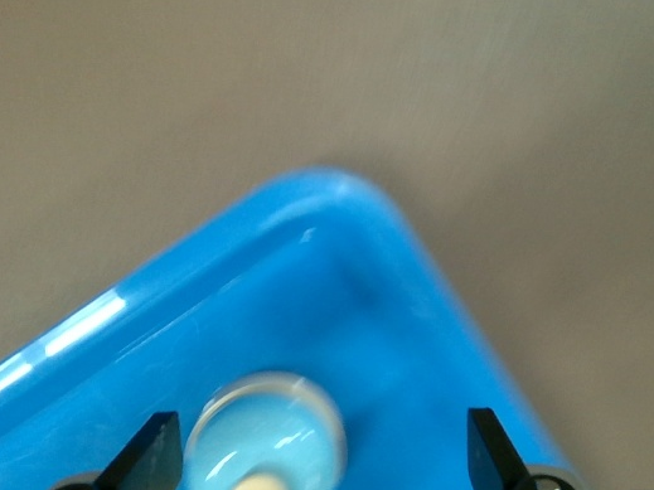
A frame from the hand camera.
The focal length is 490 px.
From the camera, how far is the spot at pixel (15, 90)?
Depth: 20.6 cm.
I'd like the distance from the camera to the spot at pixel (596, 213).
21.7 cm.
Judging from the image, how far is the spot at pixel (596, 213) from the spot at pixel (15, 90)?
approx 25.7 cm
